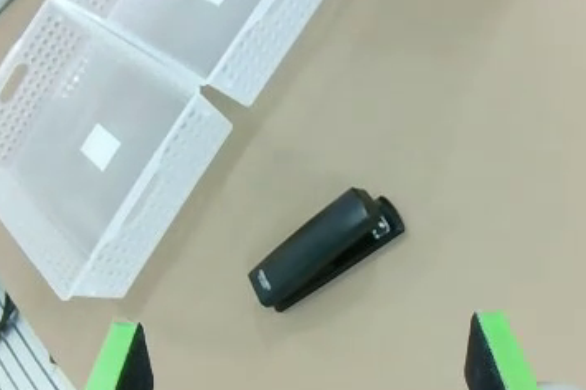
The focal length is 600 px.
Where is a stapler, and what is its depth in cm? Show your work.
Position in the image: (327, 248)
Endpoints: (254, 291), (388, 203)
Apparent size = √((388 - 254)² + (291 - 203)²) = 160 px
Real size ≈ 11.9 cm
Distance = focal length × real size / apparent size = 600 × 11.9 / 160 = 44.6 cm
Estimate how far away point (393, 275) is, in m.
0.434
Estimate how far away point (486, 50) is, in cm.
45.9
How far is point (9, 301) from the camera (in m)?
0.792
